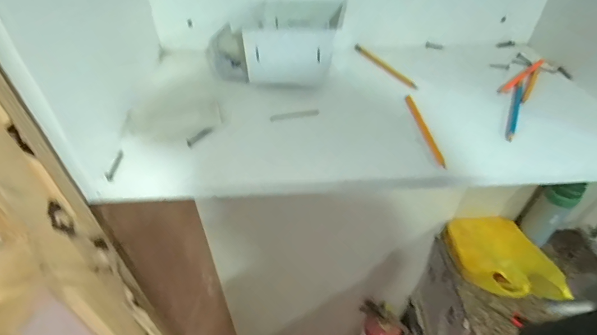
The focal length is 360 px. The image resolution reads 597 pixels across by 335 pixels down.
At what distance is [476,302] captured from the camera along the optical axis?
3.046 ft

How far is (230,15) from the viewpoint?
1.960 feet

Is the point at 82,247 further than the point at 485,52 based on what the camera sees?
No

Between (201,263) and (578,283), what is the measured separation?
1115mm

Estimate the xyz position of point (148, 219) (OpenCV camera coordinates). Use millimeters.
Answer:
(-255, 88, 608)

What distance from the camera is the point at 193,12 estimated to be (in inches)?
23.51

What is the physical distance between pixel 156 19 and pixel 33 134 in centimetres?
36.3

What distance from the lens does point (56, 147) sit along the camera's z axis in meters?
0.349

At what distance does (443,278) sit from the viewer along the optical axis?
1.060 meters

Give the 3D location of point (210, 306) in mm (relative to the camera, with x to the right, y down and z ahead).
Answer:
(-275, 435, 1120)

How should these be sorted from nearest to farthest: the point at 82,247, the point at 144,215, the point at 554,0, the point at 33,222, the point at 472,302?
the point at 33,222, the point at 82,247, the point at 554,0, the point at 144,215, the point at 472,302

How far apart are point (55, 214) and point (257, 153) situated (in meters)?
0.369

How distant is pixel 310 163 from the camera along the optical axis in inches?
26.08

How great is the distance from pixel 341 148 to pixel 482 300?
643 millimetres

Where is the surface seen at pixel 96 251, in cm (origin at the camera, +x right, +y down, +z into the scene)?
(-22.6, 9.4, 40.0)

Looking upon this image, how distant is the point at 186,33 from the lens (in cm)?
61.4

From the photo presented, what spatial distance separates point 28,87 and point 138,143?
0.483ft

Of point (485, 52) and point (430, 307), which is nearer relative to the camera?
point (485, 52)

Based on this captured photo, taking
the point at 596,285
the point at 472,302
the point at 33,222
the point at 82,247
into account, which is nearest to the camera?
the point at 33,222

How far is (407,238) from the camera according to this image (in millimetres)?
1192

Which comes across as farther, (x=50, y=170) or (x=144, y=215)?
(x=144, y=215)

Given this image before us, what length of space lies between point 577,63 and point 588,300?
811 mm

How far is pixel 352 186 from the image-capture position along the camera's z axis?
65.9cm
